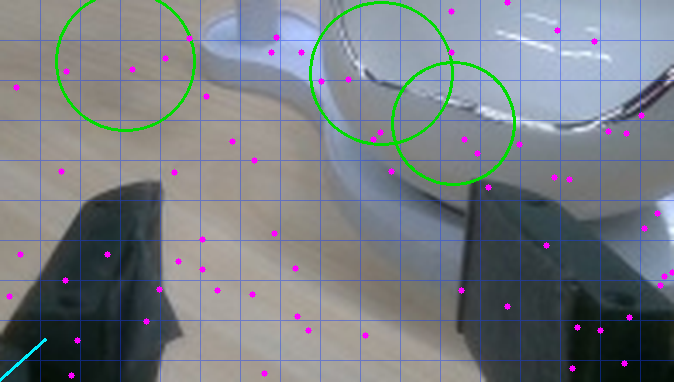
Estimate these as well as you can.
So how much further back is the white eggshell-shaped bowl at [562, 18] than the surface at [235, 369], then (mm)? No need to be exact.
64 mm
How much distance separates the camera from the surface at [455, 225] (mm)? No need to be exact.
252 mm
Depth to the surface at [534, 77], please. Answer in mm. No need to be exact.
284 mm
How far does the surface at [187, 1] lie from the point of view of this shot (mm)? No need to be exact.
425 mm
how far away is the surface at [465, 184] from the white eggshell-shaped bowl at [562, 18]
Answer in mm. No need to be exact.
101 mm
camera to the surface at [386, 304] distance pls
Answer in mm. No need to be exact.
243 mm
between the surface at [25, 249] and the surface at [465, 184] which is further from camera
The surface at [25, 249]
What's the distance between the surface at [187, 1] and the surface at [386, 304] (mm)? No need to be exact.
254 mm
